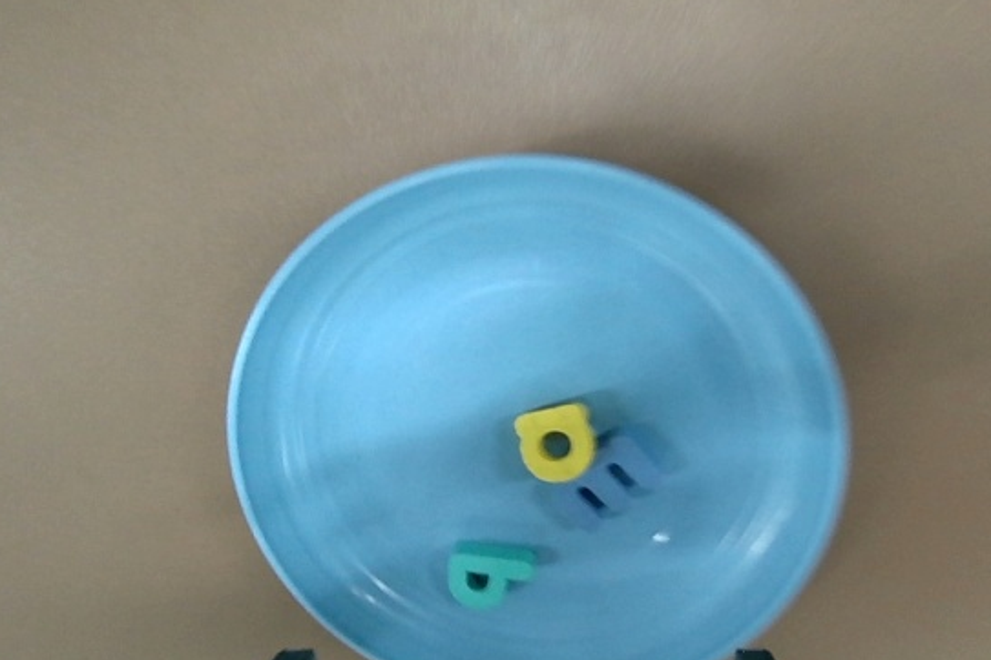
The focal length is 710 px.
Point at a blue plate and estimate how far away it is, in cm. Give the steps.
Position in the image: (440, 318)
Endpoints: (227, 433), (847, 433)
Size in pixels = 847 - 227 = 620 px
Real size ≈ 19.5 cm
Depth = focal length * real size / size in pixels = 710 * 19.5 / 620 = 22.3 cm
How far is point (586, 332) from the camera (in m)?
0.23
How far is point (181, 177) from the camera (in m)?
0.22
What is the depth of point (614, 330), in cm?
22.8
